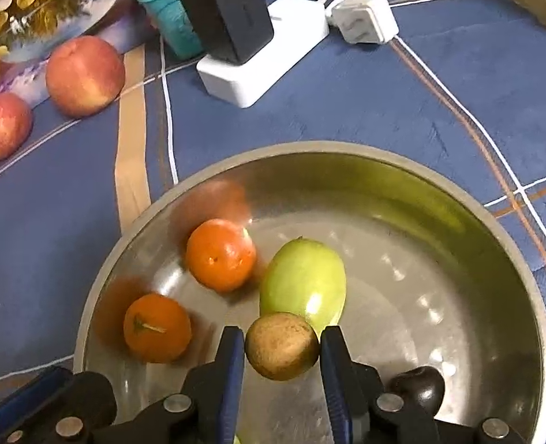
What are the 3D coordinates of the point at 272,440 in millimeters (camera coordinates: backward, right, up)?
(-152, 0, -108)

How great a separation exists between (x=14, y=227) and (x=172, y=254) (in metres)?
0.186

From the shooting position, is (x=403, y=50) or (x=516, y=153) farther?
(x=403, y=50)

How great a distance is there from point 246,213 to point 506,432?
0.168m

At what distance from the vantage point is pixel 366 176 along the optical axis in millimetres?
180

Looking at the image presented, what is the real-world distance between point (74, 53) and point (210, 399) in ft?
1.002

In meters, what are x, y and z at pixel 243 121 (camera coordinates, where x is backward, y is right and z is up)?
(-0.248, -0.021, 0.072)

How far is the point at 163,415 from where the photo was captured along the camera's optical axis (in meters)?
0.071

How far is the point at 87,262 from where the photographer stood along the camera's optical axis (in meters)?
0.219

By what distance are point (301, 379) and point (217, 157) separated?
0.488ft

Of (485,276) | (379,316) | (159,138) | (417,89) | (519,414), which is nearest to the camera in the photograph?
(519,414)

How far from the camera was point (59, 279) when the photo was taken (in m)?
0.220

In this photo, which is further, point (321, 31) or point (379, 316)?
point (321, 31)

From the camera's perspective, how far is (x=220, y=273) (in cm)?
17.3

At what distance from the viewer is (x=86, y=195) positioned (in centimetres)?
24.6

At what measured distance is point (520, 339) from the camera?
12.6cm

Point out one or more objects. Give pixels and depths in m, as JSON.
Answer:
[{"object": "round brown fruit", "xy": [280, 345], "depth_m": 0.115}]

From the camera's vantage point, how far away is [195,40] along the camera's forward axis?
0.286 meters
